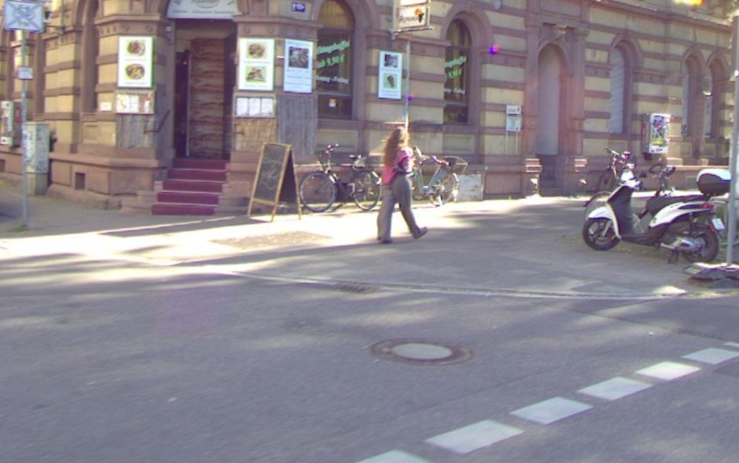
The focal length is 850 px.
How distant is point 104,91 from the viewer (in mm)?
15415

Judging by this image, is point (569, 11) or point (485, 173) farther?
point (569, 11)

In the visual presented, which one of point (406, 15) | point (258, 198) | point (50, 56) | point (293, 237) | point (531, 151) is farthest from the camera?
point (531, 151)

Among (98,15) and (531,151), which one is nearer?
(98,15)

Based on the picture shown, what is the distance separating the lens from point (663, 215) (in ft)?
37.2

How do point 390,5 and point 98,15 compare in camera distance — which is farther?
point 390,5

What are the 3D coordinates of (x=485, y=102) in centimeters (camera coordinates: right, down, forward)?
(257, -276, 1889)

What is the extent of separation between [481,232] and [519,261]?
2.54 meters

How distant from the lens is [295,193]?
14396 mm

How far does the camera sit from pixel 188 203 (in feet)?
47.1

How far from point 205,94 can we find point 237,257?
24.7 ft

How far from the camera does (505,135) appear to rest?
19.3m

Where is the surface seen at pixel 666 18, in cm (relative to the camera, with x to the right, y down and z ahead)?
(821, -570, 2370)

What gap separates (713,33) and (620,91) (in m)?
4.50

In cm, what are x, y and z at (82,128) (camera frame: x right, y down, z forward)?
(-581, -200, 1674)

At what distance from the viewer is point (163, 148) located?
1535cm

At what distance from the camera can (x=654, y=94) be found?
77.1 feet

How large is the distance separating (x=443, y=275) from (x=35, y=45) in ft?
46.6

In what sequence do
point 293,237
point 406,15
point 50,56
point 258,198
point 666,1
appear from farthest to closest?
1. point 666,1
2. point 50,56
3. point 406,15
4. point 258,198
5. point 293,237

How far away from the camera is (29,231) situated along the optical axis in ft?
40.0

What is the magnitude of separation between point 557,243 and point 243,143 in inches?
229

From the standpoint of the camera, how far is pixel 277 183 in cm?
1398

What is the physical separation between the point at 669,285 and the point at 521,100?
1076 centimetres
